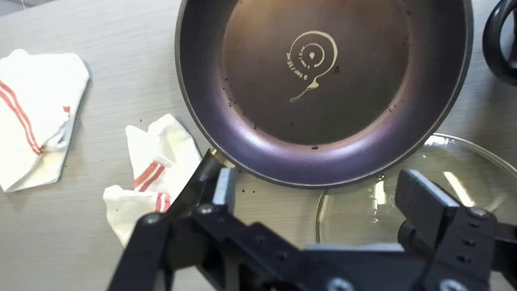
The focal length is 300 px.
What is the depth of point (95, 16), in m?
0.45
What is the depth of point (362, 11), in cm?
35.1
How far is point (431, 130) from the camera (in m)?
0.31
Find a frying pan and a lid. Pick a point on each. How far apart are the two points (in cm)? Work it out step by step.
Frying pan: at (322, 80), depth ≈ 37.7 cm
Lid: at (360, 217), depth ≈ 40.4 cm
Gap in the image plane ≈ 19.0 cm
Depth gap = 40.4 − 37.7 = 2.7 cm
Straight-line distance = √(gap in the image plane² + depth gap²) = √(19.0² + 2.7²) = 19.2 cm
